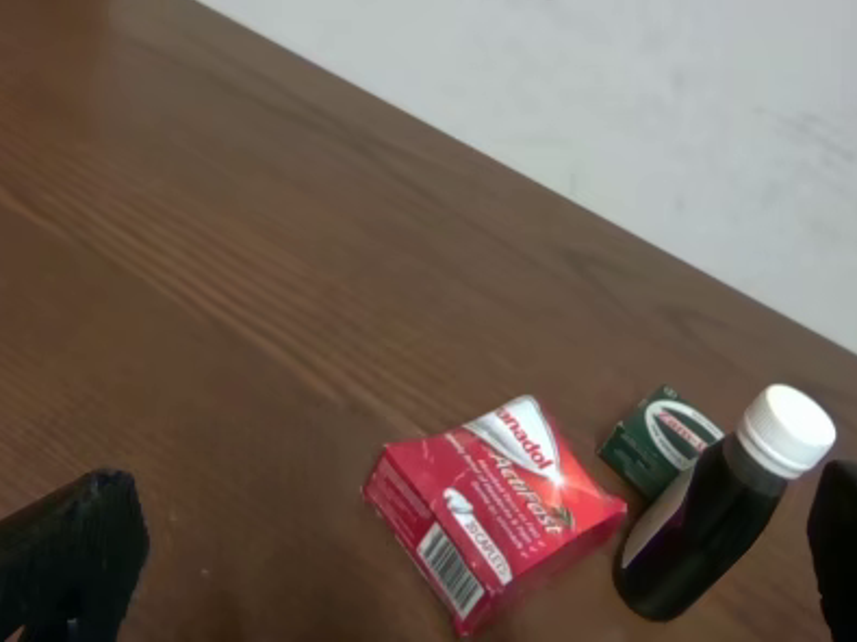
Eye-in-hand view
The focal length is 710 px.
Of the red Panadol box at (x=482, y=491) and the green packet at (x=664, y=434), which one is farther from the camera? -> The green packet
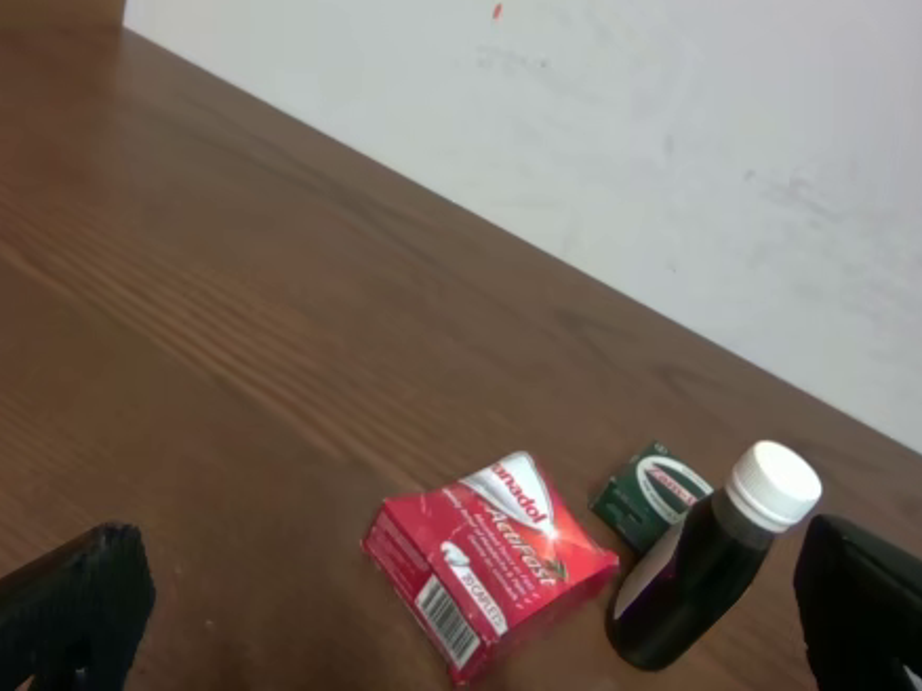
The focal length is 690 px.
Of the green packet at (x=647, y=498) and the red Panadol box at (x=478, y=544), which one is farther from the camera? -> The green packet
